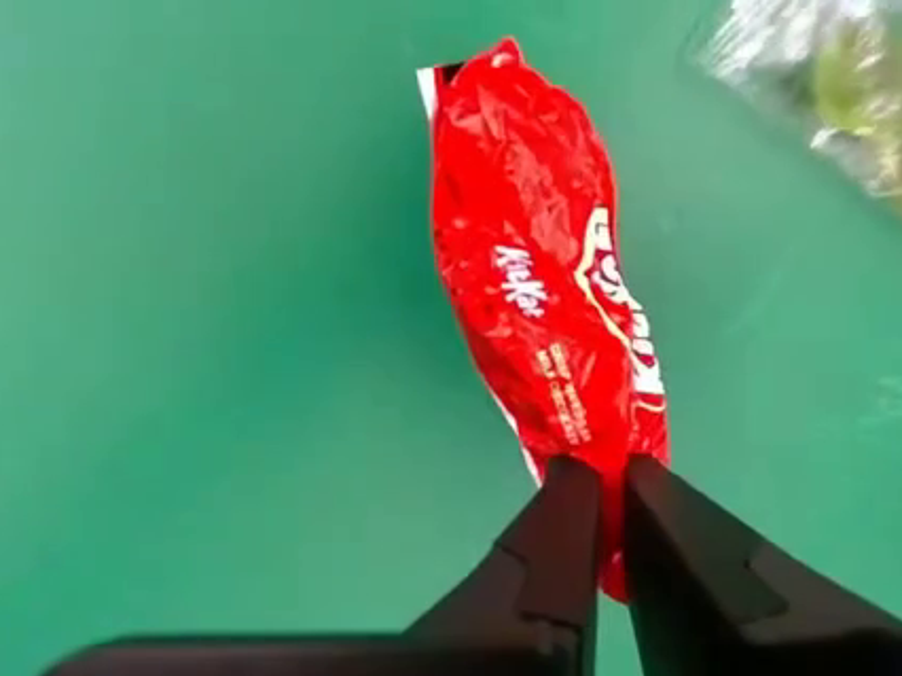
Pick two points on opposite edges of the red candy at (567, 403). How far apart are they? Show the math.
Real span ≈ 8.4 cm
Endpoints: (485, 52), (614, 598)
Span in pixels = √((614 − 485)² + (598 − 52)²) = 561 px
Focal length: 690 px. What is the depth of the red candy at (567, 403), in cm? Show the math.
Distance = focal length × real span / span in pixels = 690 × 8.4 / 561 = 10.3 cm
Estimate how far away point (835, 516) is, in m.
0.155
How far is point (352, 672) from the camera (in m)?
0.033
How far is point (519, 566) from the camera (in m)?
0.068
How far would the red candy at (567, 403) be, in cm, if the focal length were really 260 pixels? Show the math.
Distance = focal length × real span / span in pixels = 260 × 8.4 / 561 = 3.9 cm
